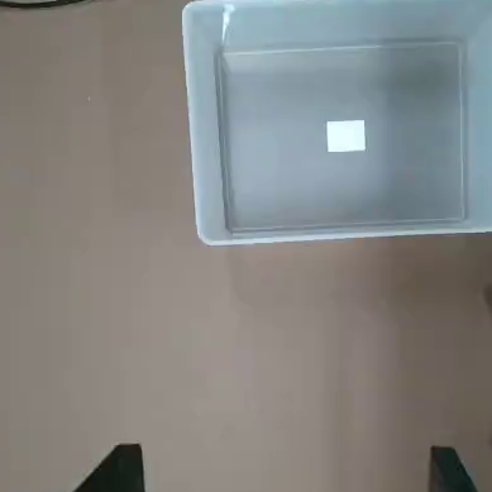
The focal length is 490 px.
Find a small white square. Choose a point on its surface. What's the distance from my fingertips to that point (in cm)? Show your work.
Where the fingertips would meet: at (289, 454), depth ≈ 15.6 cm
Small white square: at (345, 133), depth ≈ 59.6 cm
Forward = object depth − fingertip depth = 59.6 − 15.6 = 44.0 cm
Right of the fingertips ≈ 4.5 cm
Down from the fingertips ≈ -24.8 cm
Straight-line distance = √(forward² + right² + down²) = √(44.0² + 4.5² + (-24.8)²) = 50.7 cm
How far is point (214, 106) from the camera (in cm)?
57.5
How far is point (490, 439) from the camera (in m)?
0.639
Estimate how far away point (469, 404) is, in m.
0.634
